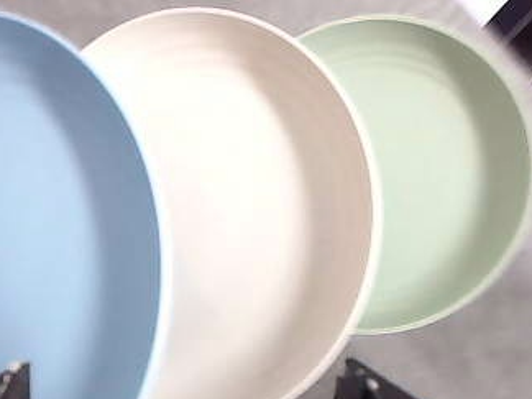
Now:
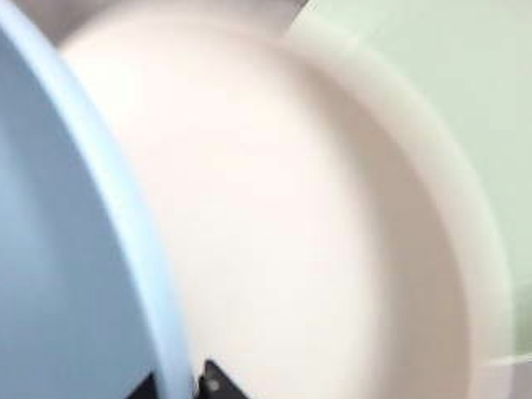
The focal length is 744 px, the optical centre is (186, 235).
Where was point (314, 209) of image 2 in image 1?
[255, 155]
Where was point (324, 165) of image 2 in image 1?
[262, 123]
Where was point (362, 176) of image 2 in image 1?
[287, 124]
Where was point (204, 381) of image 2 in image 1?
on the gripper
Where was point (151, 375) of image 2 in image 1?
on the gripper
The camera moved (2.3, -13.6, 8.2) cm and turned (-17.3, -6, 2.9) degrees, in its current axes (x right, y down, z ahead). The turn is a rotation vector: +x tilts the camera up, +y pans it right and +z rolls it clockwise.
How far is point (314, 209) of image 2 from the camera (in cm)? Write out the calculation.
Match in image 1: (255, 155)
Lens distortion: small
With the camera's turn undone = (255, 155) rotated by (17.3, 6, -2.9) degrees = (334, -97)
Shift in y = -97 − 209 = -306 px
Pixels from centre = -97 − 235 = -332 px
Depth = (focal length × move down − pixels from centre × move ahead) / shift = (744 × (-13.6) − (-332) × 8.2) / (-306) = (-10118.4 − (-2722.4)) / (-306) = -7396 / (-306) = 24.2 cm
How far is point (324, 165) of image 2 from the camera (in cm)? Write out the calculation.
Match in image 1: (262, 123)
Lens distortion: small
With the camera's turn undone = (262, 123) rotated by (17.3, 6, -2.9) degrees = (342, -137)
Shift in y = -137 − 165 = -302 px
Pixels from centre = -137 − 235 = -372 px
Depth = (focal length × move down − pixels from centre × move ahead) / shift = (744 × (-13.6) − (-372) × 8.2) / (-302) = (-10118.4 − (-3050.4)) / (-302) = -7068 / (-302) = 23.4 cm
